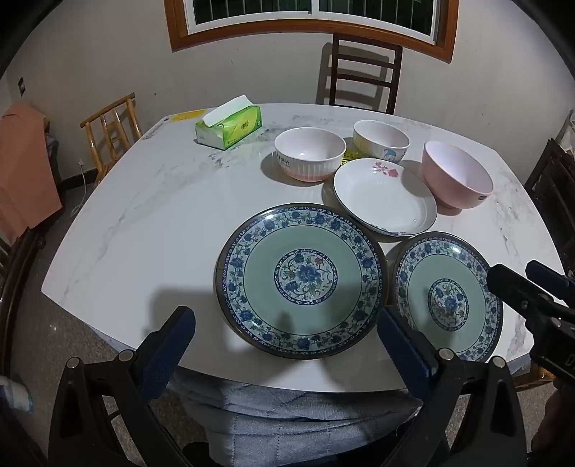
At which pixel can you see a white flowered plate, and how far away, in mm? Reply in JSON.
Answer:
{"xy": [385, 199], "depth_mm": 332}

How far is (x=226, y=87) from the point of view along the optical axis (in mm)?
963

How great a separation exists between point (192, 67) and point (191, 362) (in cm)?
133.6

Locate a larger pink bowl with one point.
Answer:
(456, 177)

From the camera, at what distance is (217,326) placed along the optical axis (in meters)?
0.23

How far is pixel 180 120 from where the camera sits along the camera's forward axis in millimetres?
580

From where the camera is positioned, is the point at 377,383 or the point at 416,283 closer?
the point at 377,383

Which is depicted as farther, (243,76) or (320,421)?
(243,76)

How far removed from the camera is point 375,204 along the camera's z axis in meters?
0.33

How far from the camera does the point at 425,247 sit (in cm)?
26.1

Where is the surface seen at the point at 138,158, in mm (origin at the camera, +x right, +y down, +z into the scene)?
(-395, -230, 462)

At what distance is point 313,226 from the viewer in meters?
0.29

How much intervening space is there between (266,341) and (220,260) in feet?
0.35

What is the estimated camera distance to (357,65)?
827mm

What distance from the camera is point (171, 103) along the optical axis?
100.4 cm

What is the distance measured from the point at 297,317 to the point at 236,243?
0.12 meters

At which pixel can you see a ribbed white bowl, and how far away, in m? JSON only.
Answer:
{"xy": [309, 154], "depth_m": 0.382}

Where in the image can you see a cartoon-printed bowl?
(381,140)

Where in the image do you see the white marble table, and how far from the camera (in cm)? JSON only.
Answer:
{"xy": [144, 215], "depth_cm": 33.2}

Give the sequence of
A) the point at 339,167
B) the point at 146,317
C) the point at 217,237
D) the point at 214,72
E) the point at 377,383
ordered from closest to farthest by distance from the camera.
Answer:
the point at 377,383
the point at 146,317
the point at 217,237
the point at 339,167
the point at 214,72

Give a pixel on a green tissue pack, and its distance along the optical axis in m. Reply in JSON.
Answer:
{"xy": [230, 125], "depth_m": 0.405}

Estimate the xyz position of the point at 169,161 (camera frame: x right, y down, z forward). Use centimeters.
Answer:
(-26.5, -18.7, 42.8)

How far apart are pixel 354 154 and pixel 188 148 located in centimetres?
37.8
